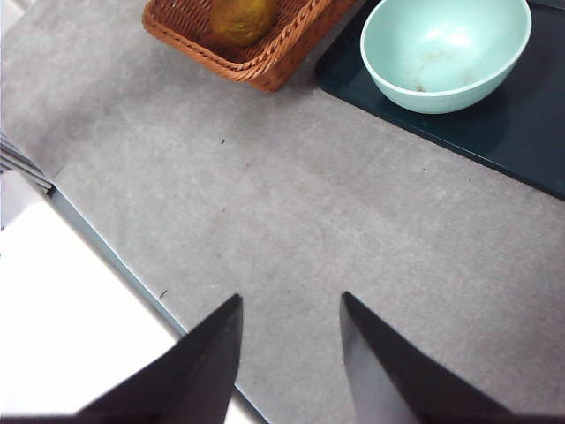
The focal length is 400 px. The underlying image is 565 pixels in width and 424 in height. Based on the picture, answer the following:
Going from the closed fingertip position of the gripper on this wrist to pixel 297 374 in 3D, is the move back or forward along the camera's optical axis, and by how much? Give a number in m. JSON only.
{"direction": "forward", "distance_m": 0.171}

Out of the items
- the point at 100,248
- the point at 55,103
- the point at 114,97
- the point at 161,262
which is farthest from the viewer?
the point at 55,103

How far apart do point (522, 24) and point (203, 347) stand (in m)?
0.318

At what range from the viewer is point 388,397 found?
0.259ft

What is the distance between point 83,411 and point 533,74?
0.377 metres

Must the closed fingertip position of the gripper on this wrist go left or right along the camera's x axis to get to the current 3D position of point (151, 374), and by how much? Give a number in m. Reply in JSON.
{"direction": "left", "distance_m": 0.028}

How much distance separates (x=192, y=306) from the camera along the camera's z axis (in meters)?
0.343

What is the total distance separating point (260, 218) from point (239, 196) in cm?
3.4

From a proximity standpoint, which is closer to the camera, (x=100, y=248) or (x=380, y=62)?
(x=380, y=62)

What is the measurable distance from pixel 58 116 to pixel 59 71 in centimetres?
8.2

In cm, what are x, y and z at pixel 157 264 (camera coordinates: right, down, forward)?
(-12.3, 5.0, 37.2)

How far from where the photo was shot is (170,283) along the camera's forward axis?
359 millimetres

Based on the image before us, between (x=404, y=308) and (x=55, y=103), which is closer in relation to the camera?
(x=404, y=308)

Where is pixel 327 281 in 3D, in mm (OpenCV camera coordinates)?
(30, 56, 314)

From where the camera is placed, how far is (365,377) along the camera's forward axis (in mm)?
93

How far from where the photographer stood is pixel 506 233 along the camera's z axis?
0.287 m

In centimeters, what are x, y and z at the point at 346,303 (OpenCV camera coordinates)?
(1.6, 2.6, 11.3)

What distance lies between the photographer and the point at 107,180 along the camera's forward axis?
1.432 ft

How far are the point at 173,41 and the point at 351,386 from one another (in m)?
0.384

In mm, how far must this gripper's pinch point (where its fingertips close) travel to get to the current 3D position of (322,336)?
189

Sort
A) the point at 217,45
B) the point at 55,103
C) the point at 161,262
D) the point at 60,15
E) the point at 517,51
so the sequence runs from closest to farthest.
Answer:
the point at 517,51 → the point at 161,262 → the point at 217,45 → the point at 55,103 → the point at 60,15

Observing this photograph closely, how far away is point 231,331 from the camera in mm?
104

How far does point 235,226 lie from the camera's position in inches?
14.19

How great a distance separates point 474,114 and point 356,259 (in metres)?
0.154

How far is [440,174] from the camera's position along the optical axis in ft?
1.050

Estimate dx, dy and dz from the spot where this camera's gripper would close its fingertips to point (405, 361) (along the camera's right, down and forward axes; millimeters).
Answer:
(23, 1, -42)
